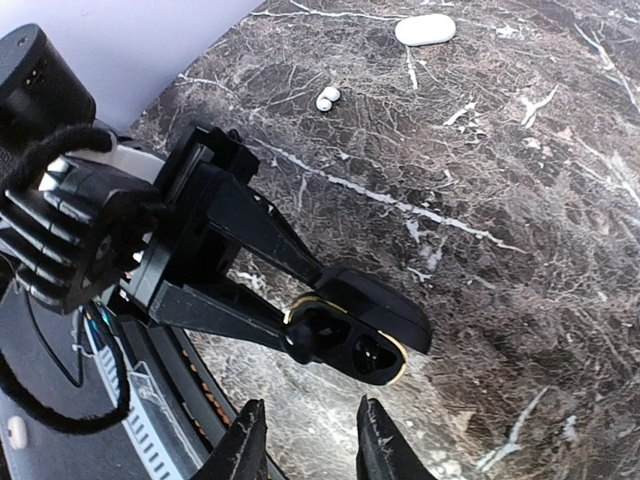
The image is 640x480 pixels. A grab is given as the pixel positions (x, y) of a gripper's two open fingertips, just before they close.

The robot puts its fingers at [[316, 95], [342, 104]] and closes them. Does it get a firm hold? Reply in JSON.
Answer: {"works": true}

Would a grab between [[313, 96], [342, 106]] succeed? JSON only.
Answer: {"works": true}

